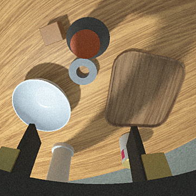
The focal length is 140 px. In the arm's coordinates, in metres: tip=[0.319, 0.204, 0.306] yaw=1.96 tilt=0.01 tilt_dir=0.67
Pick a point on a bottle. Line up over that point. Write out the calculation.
Bottle: at (87, 39)
Going straight down, the gripper lands at: (91, 54)
Error right in the picture ≈ 0.002 m
Error up in the picture ≈ 0.060 m
Picture right, in the arm's axes = (cos(yaw), sin(yaw)) = (cos(1.96), sin(1.96)) = (-0.379, 0.925)
Picture up, in the arm's axes = (-sin(yaw), cos(yaw)) = (-0.925, -0.379)
Move = error right · picture right + error up · picture up = 0.002 · (-0.379, 0.925) + 0.060 · (-0.925, -0.379) = (-0.056, -0.021) m
New position = tip + move = (0.319, 0.204) + (-0.056, -0.021) = (0.263, 0.183) m
Distance to move = √((-0.056)² + (-0.021)²) = 0.060 m
Lined up already (within 0.02 m)? 0.060 ≥ 0.02, so no
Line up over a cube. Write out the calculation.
Cube: at (52, 33)
Going straight down, the gripper lands at: (91, 54)
Error right in the picture ≈ -0.078 m
Error up in the picture ≈ 0.058 m
Picture right, in the arm's axes = (cos(yaw), sin(yaw)) = (cos(1.96), sin(1.96)) = (-0.379, 0.925)
Picture up, in the arm's axes = (-sin(yaw), cos(yaw)) = (-0.925, -0.379)
Move = error right · picture right + error up · picture up = -0.078 · (-0.379, 0.925) + 0.058 · (-0.925, -0.379) = (-0.024, -0.094) m
New position = tip + move = (0.319, 0.204) + (-0.024, -0.094) = (0.295, 0.110) m
Distance to move = √((-0.024)² + (-0.094)²) = 0.097 m
Lined up already (within 0.02 m)? 0.097 ≥ 0.02, so no
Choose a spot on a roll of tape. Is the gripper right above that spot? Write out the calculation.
Roll of tape: at (80, 77)
Going straight down, the gripper lands at: (91, 54)
Error right in the picture ≈ -0.027 m
Error up in the picture ≈ -0.055 m
Picture right, in the arm's axes = (cos(yaw), sin(yaw)) = (cos(1.96), sin(1.96)) = (-0.379, 0.925)
Picture up, in the arm's axes = (-sin(yaw), cos(yaw)) = (-0.925, -0.379)
Move = error right · picture right + error up · picture up = -0.027 · (-0.379, 0.925) + (-0.055) · (-0.925, -0.379) = (0.061, -0.004) m
New position = tip + move = (0.319, 0.204) + (0.061, -0.004) = (0.380, 0.200) m
Distance to move = √(0.061² + (-0.004)²) = 0.061 m
Lined up (within 0.02 m)? 0.061 ≥ 0.02, so no
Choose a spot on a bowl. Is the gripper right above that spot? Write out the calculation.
Bowl: at (41, 104)
Going straight down, the gripper lands at: (91, 54)
Error right in the picture ≈ -0.152 m
Error up in the picture ≈ -0.149 m
Picture right, in the arm's axes = (cos(yaw), sin(yaw)) = (cos(1.96), sin(1.96)) = (-0.379, 0.925)
Picture up, in the arm's axes = (-sin(yaw), cos(yaw)) = (-0.925, -0.379)
Move = error right · picture right + error up · picture up = -0.152 · (-0.379, 0.925) + (-0.149) · (-0.925, -0.379) = (0.195, -0.084) m
New position = tip + move = (0.319, 0.204) + (0.195, -0.084) = (0.514, 0.120) m
Distance to move = √(0.195² + (-0.084)²) = 0.212 m
Lined up (within 0.02 m)? 0.212 ≥ 0.02, so no
